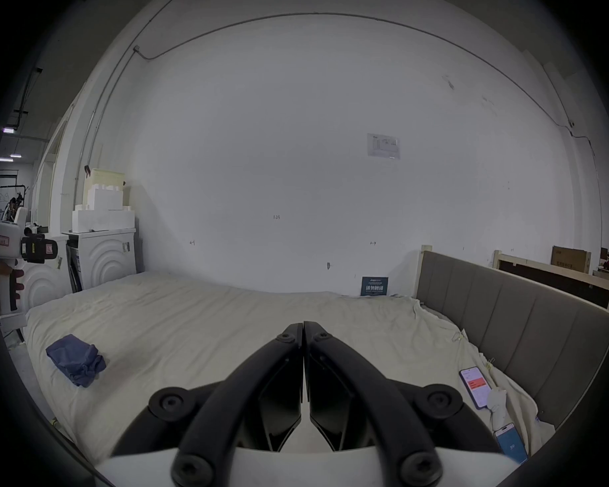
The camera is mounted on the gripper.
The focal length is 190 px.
- Tell me the distance between the camera and point column 343, row 138.
- From where the picture was taken, point column 343, row 138 is about 106.5 cm away.
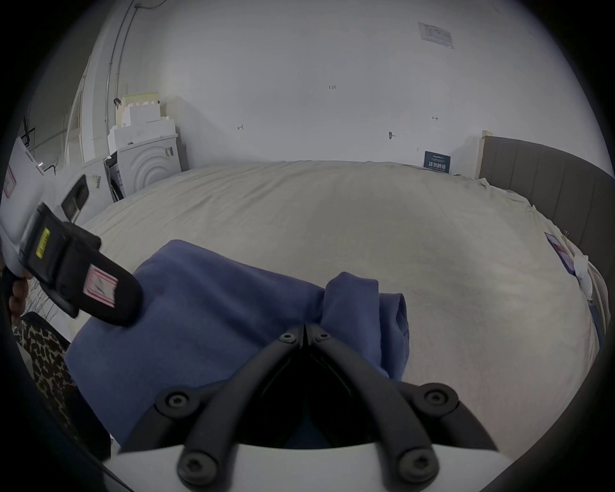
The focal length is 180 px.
- Tell me the distance between the camera and point column 177, row 272.
- From where the picture was taken, point column 177, row 272 is about 12.2 cm away.
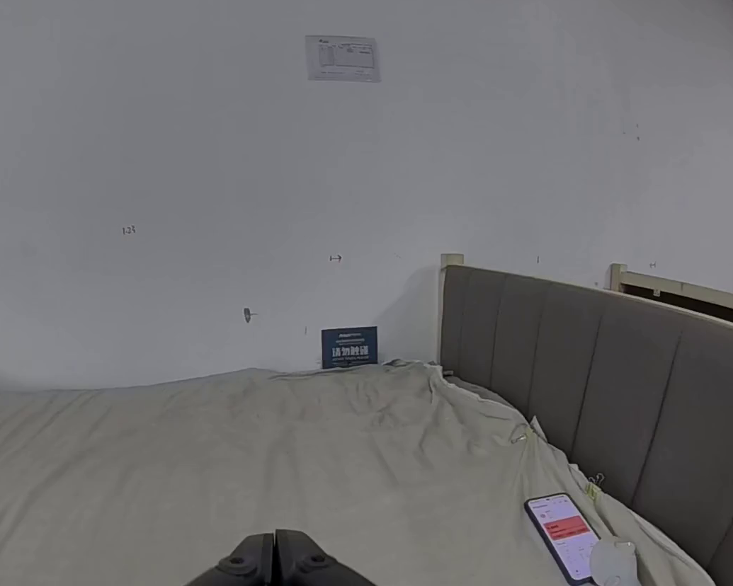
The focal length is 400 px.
- Tell me the distance between the camera and point column 144, row 42.
- From where the picture was taken, point column 144, row 42 is about 96.9 cm away.
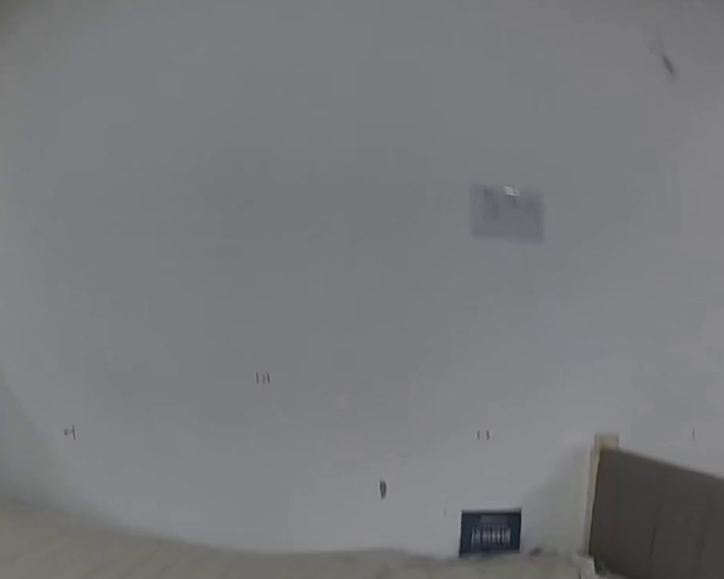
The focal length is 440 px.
- Tell me the distance between the camera and point column 691, row 385.
- From where the picture was taken, point column 691, row 385 is about 112.6 cm away.
